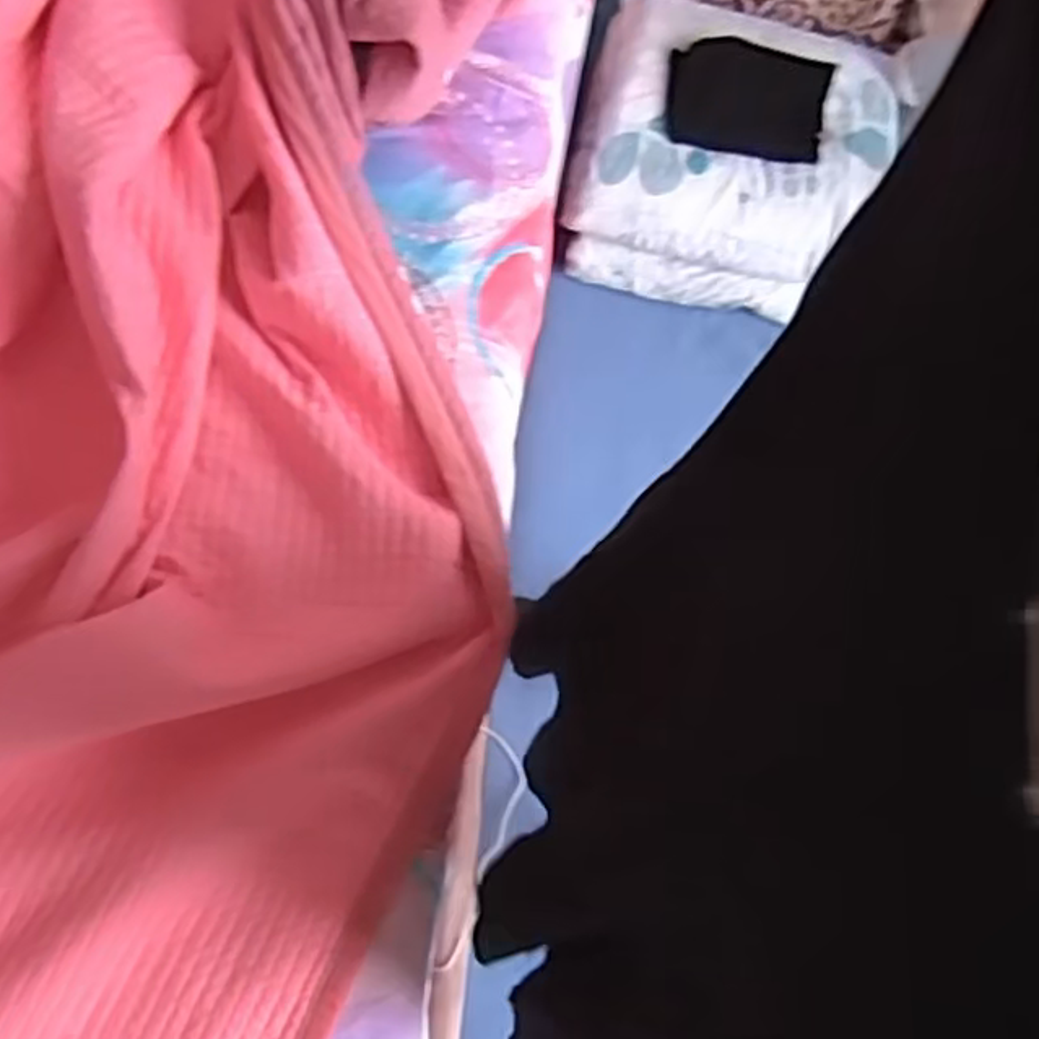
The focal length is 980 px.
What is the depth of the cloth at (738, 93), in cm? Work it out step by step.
Edge pixels: (664, 85), (824, 117)
Actual size ≈ 23.6 cm
Size in pixels = √((824 - 664)² + (117 - 85)²) = 163 px
Depth = focal length · actual size / size in pixels = 980 · 23.6 / 163 = 141.9 cm
